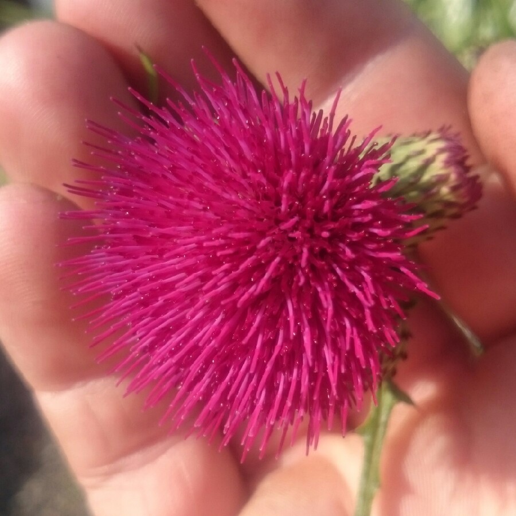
the spiky floret at pixel (x=246, y=261) range from camera ... 95 mm
the point at (x=137, y=321) distance from viewpoint ... 103 mm
the point at (x=261, y=50) z distance from camera ... 127 mm
sensor-to-point at (x=469, y=255) distance ... 123 mm
distance from camera to the point at (x=378, y=97) ... 129 mm
the spiky floret at pixel (x=246, y=261) to the point at (x=261, y=50) dist ... 45 mm
